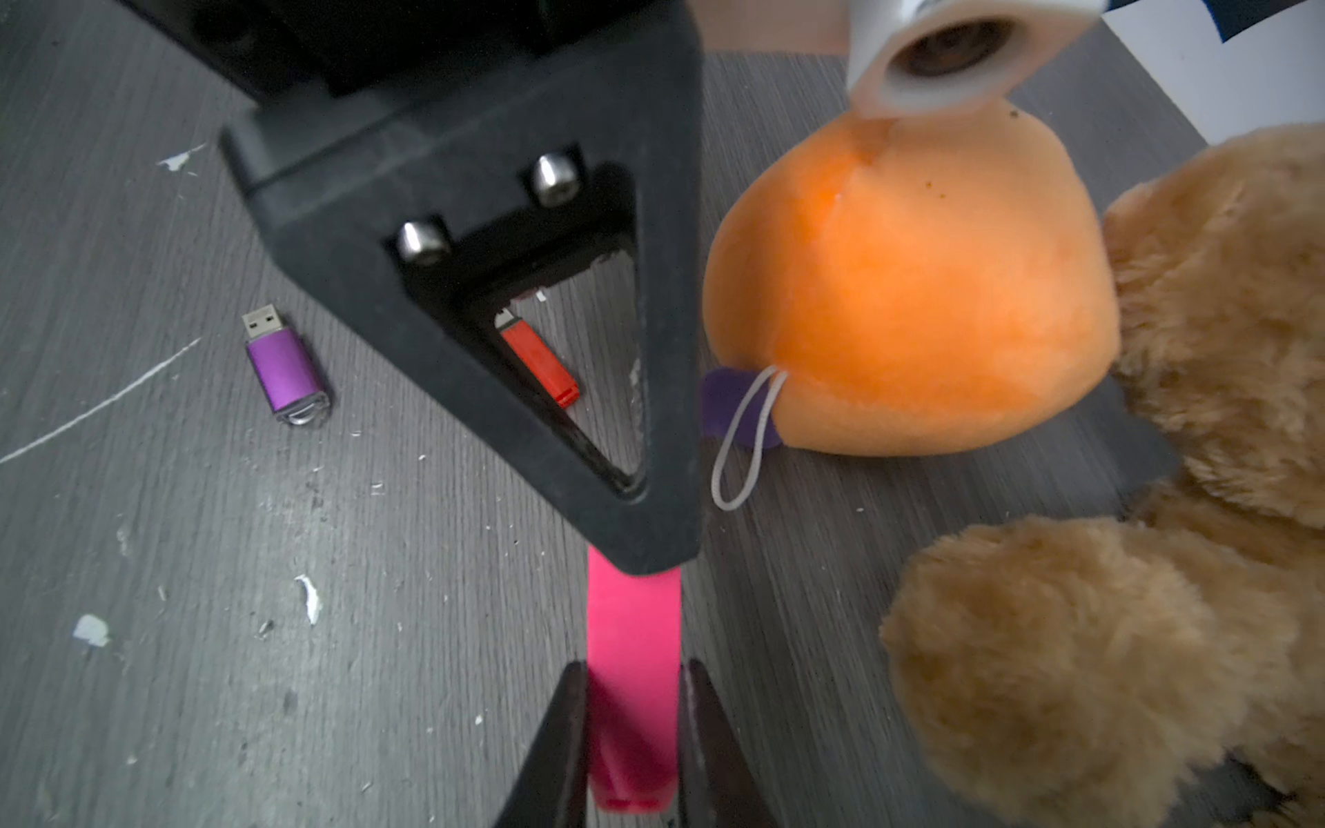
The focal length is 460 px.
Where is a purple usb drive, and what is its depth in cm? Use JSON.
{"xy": [287, 372], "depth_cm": 17.2}
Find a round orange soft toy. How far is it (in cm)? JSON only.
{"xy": [910, 287], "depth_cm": 11.4}
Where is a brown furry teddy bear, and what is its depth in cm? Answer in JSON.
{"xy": [1075, 645], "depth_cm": 9.8}
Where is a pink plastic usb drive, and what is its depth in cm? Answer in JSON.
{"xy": [633, 616], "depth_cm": 8.7}
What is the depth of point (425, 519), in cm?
16.3
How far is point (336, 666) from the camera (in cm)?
14.4
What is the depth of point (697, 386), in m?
0.078
